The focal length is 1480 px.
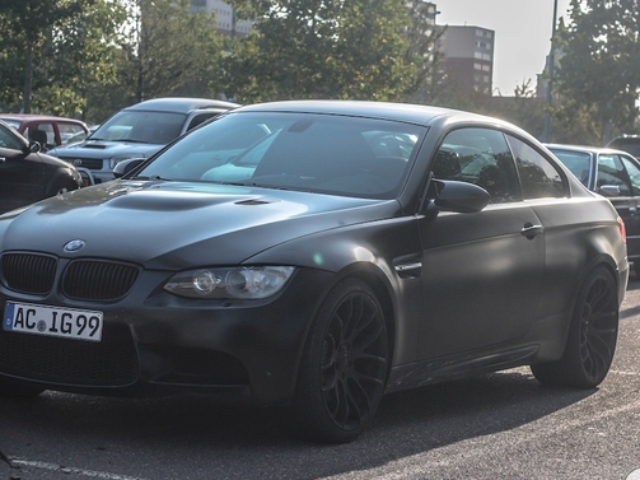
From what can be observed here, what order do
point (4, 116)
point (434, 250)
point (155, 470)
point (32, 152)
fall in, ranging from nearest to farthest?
1. point (155, 470)
2. point (434, 250)
3. point (32, 152)
4. point (4, 116)

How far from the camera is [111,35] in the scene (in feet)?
134

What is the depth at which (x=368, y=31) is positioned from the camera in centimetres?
4648

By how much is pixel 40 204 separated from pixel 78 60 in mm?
33949

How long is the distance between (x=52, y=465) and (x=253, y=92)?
40961mm

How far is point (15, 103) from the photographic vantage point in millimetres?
43559

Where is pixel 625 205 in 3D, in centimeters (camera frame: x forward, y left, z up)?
(1650, -341, 38)

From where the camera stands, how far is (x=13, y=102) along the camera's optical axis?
42.4 metres

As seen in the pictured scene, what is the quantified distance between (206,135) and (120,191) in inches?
39.8

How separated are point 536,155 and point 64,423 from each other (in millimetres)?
3318

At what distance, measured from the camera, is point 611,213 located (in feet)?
29.5

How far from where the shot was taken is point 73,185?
2018cm

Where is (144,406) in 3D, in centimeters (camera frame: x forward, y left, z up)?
(699, 83, -79)

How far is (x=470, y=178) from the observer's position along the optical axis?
7575 millimetres

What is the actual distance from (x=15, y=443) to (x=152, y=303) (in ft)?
2.69

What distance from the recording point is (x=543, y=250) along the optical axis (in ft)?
25.8

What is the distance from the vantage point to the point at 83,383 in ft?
19.6

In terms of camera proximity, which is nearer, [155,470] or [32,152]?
[155,470]

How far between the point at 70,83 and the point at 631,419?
34946mm

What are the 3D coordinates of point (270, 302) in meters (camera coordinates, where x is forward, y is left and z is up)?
(5.90, 0.20, -0.25)

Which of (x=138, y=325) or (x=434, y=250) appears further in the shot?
(x=434, y=250)

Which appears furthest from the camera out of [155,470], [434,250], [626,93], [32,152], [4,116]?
[626,93]

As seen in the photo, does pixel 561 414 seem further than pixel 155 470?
Yes
